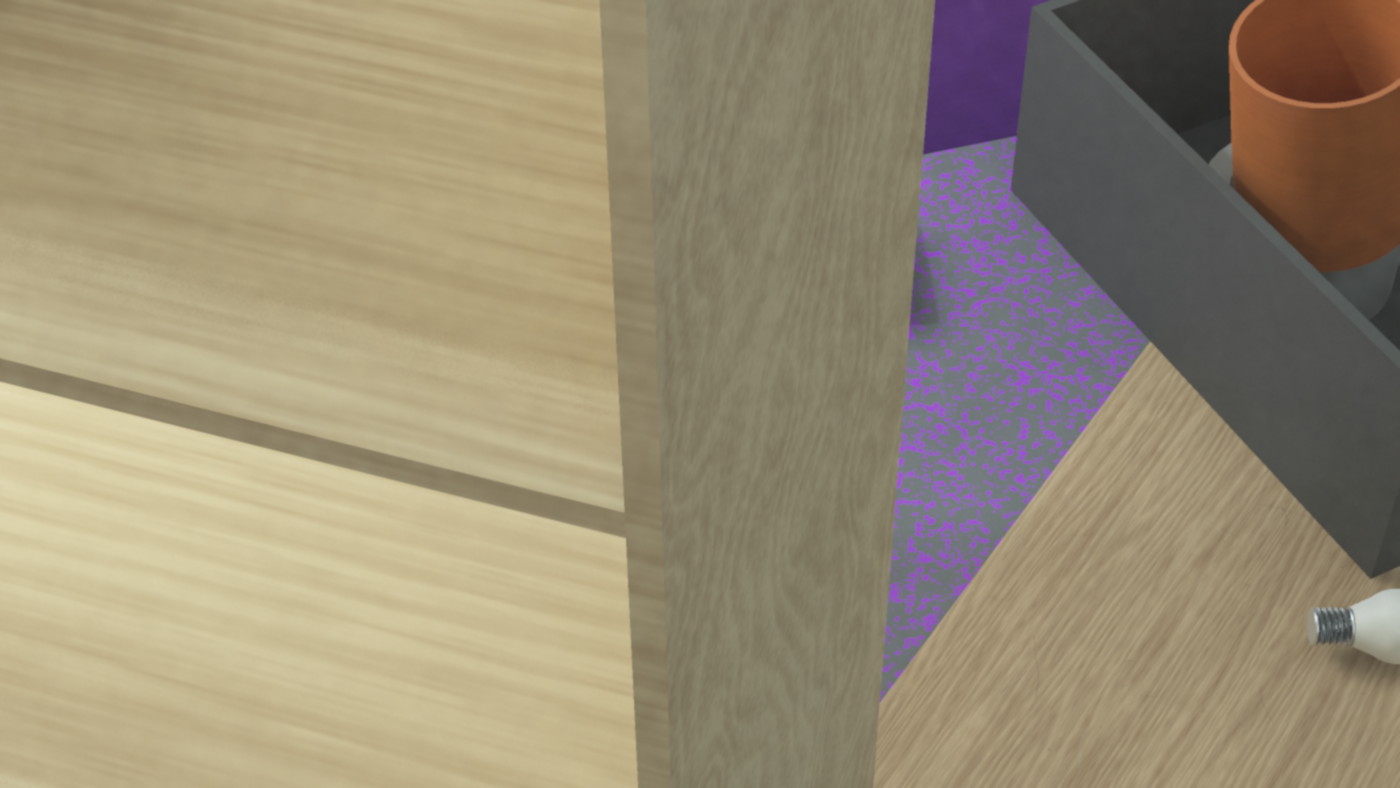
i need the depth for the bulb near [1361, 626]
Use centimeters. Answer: Approx. 100.8 cm
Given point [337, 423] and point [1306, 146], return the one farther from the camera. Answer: Point [1306, 146]
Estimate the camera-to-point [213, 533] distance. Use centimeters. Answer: Approx. 77.1 cm
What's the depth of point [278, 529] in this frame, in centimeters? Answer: Approx. 77.2 cm
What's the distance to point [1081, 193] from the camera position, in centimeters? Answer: Approx. 117.3 cm
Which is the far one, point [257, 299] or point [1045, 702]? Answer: Point [1045, 702]
